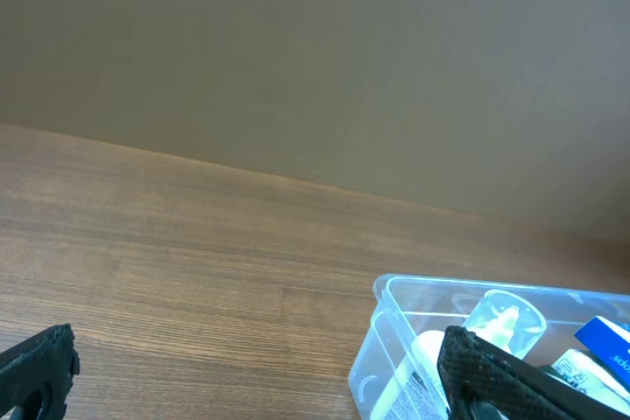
With the gripper as reference, the box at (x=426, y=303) sits to the right.
The approach depth from the fingertips to the box is about 16.7cm.
